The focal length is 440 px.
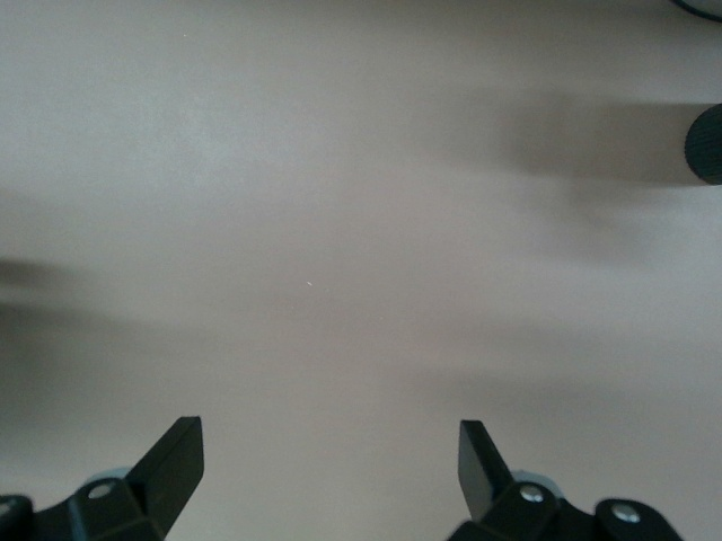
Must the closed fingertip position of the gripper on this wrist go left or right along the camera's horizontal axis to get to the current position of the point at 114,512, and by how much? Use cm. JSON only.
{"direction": "left", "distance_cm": 4.6}

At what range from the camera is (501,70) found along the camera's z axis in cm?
51.7

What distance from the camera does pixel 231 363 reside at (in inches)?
22.68

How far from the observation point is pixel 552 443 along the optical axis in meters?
0.576

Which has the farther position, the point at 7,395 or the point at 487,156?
the point at 7,395

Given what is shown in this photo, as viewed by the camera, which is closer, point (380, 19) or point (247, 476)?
point (380, 19)

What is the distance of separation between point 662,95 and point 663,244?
0.585 feet

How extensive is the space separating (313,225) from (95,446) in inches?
17.06

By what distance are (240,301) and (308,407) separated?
0.547 ft

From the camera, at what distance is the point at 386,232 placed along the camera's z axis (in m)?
0.547

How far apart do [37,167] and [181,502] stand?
1.930ft

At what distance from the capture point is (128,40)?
1.725 feet

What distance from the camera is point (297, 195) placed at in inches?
21.42

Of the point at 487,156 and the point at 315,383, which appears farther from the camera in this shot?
the point at 315,383

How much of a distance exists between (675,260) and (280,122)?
0.519 metres

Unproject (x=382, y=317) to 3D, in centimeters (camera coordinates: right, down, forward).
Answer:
(2.4, 5.8, 56.1)

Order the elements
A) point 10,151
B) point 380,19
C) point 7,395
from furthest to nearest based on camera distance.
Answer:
point 7,395
point 10,151
point 380,19

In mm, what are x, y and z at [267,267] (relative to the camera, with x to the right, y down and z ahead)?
(-122, -6, 557)

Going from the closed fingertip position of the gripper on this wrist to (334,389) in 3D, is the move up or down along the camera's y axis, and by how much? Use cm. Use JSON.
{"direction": "down", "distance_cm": 9.5}

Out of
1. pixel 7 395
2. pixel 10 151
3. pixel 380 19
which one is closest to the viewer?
pixel 380 19

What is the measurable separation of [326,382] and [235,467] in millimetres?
178

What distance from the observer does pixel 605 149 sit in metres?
0.525

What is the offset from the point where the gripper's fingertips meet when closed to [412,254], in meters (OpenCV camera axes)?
(0.072, -0.082, 0.386)

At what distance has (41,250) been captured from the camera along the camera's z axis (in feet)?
1.851

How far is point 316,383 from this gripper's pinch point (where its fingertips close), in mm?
425

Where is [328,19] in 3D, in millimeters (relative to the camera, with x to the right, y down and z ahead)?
(-42, -301, 516)

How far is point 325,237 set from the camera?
21.65 inches
